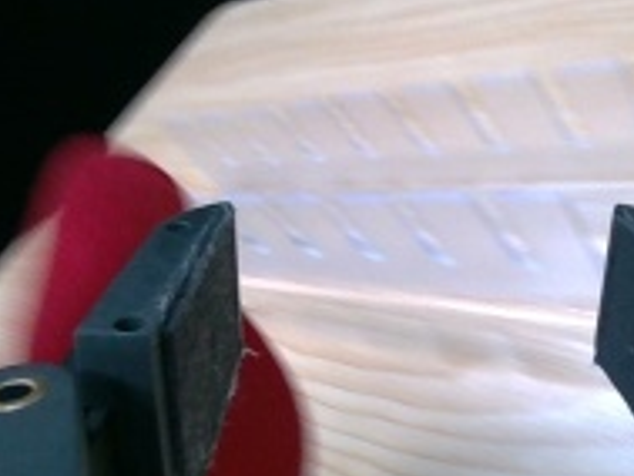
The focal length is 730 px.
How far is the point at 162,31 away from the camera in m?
1.075

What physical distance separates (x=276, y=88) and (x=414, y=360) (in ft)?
0.959

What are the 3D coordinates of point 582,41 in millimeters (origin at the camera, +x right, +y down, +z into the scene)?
(141, -105, 379)

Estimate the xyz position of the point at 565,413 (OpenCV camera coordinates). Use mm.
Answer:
(87, 62, 251)

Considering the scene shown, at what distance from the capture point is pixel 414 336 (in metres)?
0.314

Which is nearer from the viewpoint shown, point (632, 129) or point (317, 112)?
point (632, 129)

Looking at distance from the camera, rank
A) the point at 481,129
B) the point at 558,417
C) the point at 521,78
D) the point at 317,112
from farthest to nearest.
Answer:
the point at 317,112
the point at 481,129
the point at 521,78
the point at 558,417

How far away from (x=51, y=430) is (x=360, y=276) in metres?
0.286

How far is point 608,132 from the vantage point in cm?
28.1

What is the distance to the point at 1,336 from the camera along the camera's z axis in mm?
527

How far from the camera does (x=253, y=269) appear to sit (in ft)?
1.305

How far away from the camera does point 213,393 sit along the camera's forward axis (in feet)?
0.289

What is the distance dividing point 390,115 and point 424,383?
0.123 m

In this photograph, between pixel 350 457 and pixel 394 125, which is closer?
pixel 350 457

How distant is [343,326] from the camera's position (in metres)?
0.342

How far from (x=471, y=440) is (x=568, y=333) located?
55 mm

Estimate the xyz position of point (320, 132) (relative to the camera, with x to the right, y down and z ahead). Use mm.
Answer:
(2, -54, 372)

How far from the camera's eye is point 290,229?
340mm

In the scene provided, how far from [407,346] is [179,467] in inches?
9.57

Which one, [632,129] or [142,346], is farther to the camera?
[632,129]

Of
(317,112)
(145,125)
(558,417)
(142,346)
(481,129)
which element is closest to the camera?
(142,346)

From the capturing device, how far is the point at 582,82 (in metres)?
0.269

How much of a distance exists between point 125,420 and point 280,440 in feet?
0.392
